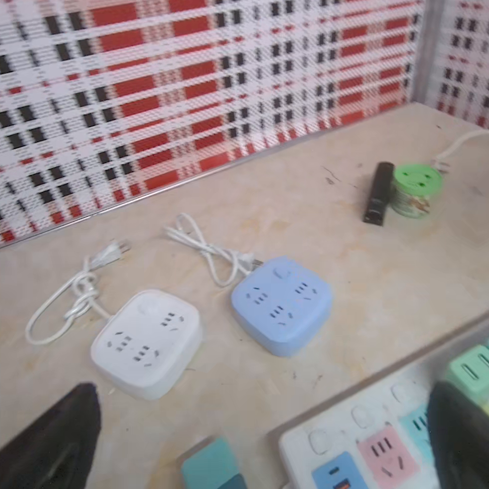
Query: After a horizontal flip of the image, would the white power strip seen at 300,457 sit on the right side of the loose teal plug seen at 214,478?
Result: No
Query: If you nudge a selection box from the white power strip seen at 300,457 to the loose teal plug seen at 214,478 on this image using arrow keys, do you press right or left?
Result: Left
